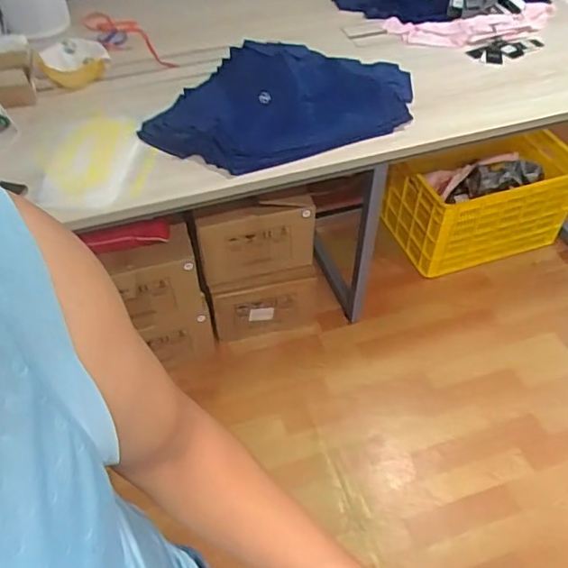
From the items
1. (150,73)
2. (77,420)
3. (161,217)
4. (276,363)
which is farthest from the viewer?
(276,363)

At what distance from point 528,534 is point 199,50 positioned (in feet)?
5.395

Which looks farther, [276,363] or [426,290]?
[426,290]

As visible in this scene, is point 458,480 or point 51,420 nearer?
point 51,420

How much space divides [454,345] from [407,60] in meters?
0.930

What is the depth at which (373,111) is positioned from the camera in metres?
1.409

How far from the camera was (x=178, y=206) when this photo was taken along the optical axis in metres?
1.391

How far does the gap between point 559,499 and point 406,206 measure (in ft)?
3.465

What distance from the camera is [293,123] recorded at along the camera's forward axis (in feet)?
4.650

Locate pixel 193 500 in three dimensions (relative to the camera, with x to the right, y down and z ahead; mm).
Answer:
(-75, 179, 463)

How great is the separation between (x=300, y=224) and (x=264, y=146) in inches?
13.76

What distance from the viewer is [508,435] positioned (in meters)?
1.668

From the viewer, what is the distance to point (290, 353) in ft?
6.113

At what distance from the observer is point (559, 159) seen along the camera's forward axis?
2026mm

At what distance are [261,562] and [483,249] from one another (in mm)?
1797

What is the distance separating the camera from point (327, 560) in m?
0.460

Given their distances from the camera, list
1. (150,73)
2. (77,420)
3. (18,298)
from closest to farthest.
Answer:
(18,298)
(77,420)
(150,73)

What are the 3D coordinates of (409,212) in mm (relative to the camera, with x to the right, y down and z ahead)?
(458, -261, 2049)

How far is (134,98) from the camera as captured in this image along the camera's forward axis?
154.2 centimetres

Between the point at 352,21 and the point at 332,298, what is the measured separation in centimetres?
91.2

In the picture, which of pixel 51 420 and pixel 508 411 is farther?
pixel 508 411

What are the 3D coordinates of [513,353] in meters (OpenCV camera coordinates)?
(0.766, 0.233, 1.878)

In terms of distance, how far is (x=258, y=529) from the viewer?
18.28 inches
